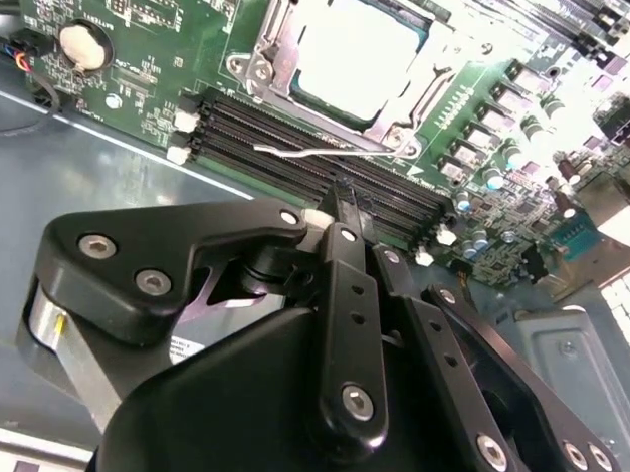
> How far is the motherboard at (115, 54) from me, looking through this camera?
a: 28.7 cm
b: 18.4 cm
b
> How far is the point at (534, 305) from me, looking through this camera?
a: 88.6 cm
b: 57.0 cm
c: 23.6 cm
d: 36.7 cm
c
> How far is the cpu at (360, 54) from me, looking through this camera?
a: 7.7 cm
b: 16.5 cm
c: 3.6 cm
b
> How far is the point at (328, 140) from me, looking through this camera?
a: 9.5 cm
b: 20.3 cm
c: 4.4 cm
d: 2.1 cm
b
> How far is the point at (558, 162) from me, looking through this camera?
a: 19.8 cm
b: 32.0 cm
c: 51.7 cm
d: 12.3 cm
a
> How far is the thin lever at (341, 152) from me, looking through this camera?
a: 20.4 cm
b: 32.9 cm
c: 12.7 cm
a
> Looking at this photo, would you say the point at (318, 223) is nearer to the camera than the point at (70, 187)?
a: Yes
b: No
a
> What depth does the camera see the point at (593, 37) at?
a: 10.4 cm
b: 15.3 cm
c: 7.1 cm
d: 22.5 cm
b
